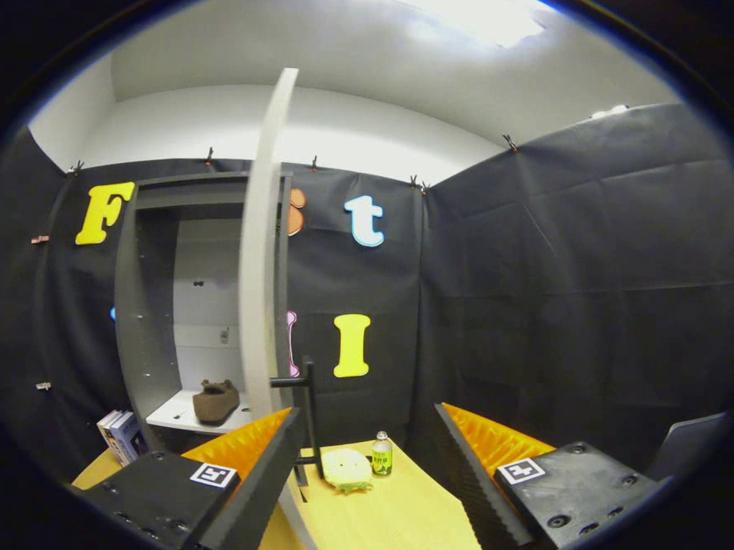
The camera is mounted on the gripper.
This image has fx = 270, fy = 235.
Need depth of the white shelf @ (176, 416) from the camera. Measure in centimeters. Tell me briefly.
Roughly 43.1 cm from the viewpoint.
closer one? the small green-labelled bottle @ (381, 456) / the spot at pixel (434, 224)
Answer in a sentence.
It's the small green-labelled bottle @ (381, 456).
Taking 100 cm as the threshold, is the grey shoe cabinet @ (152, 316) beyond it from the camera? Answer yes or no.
no
